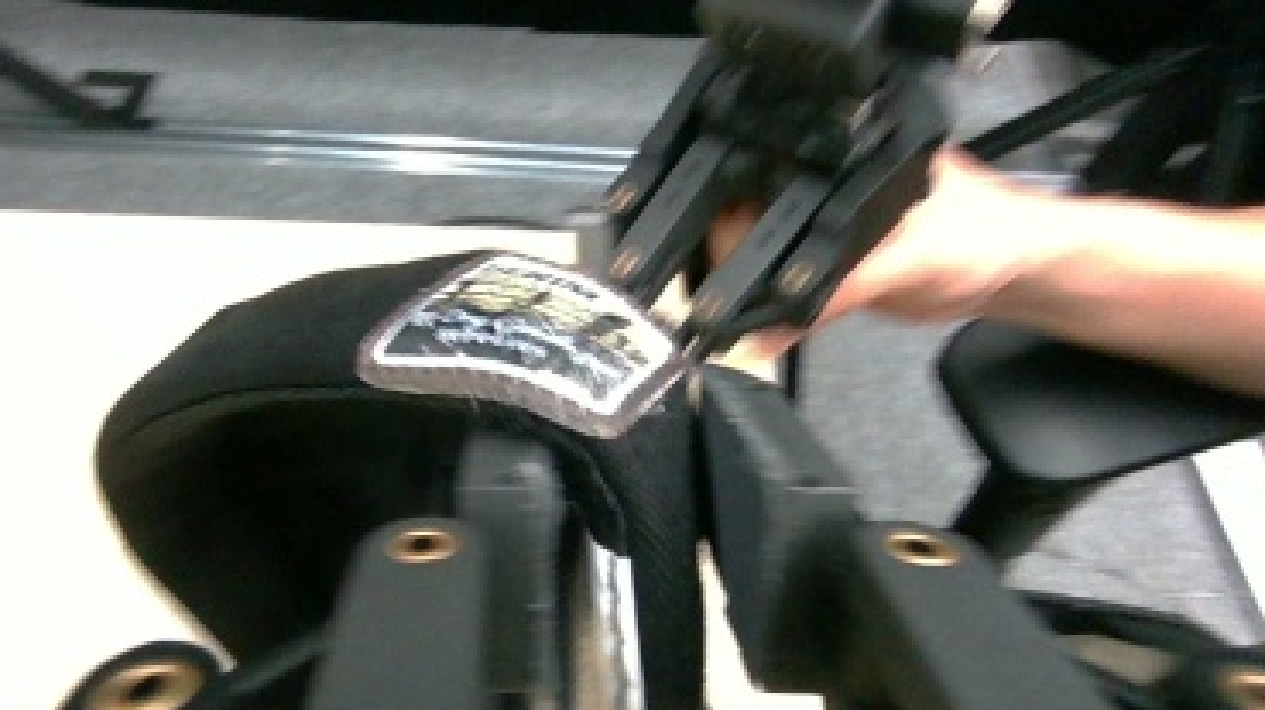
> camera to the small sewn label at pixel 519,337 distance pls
The camera is 9 cm from the small sewn label at pixel 519,337.
